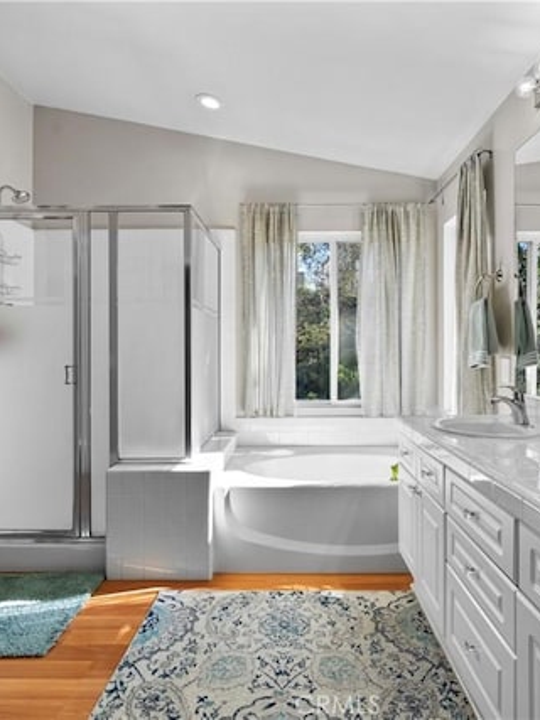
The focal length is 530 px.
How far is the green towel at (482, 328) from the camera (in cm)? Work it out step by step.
Opposite edges: (482, 297), (482, 368)
True size ≈ 35.2 cm
Size in the image = 368 − 297 = 71 px
Distance from the camera = focal length × true size / size in the image = 530 × 35.2 / 71 = 262.8 cm
